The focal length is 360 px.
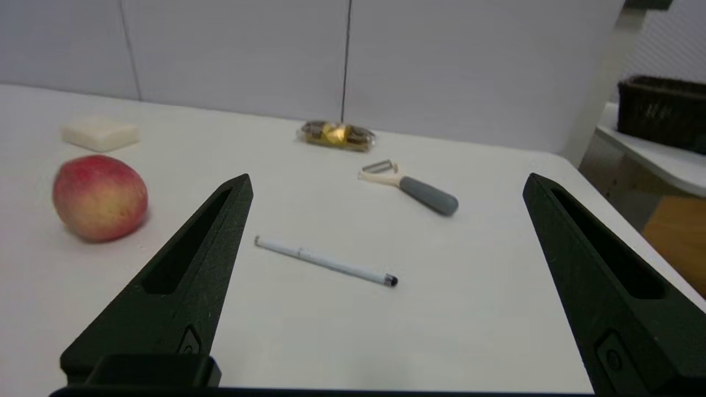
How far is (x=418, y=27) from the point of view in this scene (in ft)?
1.855

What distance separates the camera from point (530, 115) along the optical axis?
608 millimetres

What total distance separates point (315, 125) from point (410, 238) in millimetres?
286

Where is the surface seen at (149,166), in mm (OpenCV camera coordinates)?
(-273, -46, 472)

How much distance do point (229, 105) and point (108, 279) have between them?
466mm

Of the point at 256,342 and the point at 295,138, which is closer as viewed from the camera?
the point at 256,342

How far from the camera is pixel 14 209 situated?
0.364 m

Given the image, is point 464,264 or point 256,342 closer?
point 256,342

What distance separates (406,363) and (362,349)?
31mm

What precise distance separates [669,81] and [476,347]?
3.292 feet

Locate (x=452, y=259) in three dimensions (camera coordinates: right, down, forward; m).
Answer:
(0.094, 0.057, 0.347)

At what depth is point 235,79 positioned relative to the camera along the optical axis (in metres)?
0.655

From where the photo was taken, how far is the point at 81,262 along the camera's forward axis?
0.999 ft

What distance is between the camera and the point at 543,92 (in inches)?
23.12

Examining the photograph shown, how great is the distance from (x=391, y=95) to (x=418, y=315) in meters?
0.441

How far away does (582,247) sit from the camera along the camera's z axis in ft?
0.278

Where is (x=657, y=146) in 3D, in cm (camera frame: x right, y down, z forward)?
(61.1, -11.1, 71.8)

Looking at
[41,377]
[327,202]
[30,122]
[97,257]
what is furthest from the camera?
[30,122]

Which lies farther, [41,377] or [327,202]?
[327,202]

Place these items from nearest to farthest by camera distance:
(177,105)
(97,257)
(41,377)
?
1. (41,377)
2. (97,257)
3. (177,105)

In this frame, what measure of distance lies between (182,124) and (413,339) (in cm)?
53.6

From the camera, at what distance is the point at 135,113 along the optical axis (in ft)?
2.087

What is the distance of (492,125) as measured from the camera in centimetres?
62.6
